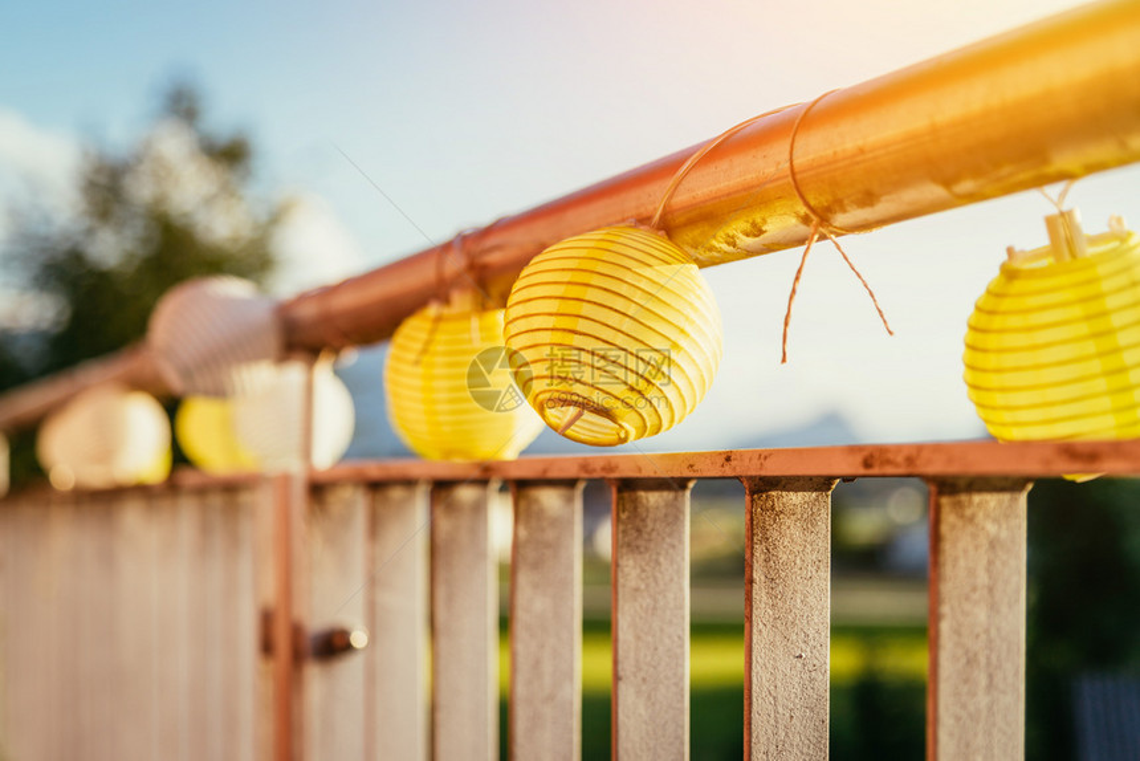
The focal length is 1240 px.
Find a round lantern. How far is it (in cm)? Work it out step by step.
Location: (613, 336)
Edge pixels: (591, 232), (634, 439)
Apparent size = √((634 - 591)² + (439 - 232)²) = 211 px
Actual size ≈ 6.5 cm
Depth = focal length · actual size / apparent size = 1240 · 6.5 / 211 = 38.2 cm
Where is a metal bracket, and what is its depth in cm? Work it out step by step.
Location: (314, 641)
Edge pixels: (261, 637), (367, 644)
Apparent size = √((367 - 261)² + (644 - 637)²) = 106 px
Actual size ≈ 5.1 cm
Depth = focal length · actual size / apparent size = 1240 · 5.1 / 106 = 59.7 cm
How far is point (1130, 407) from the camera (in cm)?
34.3
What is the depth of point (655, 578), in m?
0.436
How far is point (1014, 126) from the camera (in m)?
0.330
